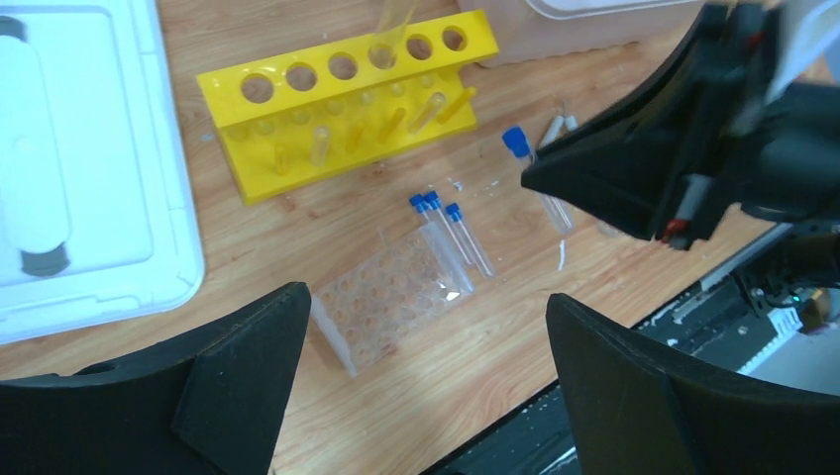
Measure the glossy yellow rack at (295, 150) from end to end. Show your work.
Actual size ~ 24.2 cm
Edge pixels: (222, 140), (497, 47)
Apparent size = sqrt((497 - 222)**2 + (140 - 47)**2) = 290 px
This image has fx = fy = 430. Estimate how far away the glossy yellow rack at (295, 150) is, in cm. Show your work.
Distance from the camera = focal length * actual size / apparent size = 430 * 24.2 / 290 = 35.9 cm
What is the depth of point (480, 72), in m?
0.450
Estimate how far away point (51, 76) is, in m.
0.333
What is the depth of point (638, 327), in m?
0.482
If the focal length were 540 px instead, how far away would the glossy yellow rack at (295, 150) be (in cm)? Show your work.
Distance from the camera = focal length * actual size / apparent size = 540 * 24.2 / 290 = 45.1 cm
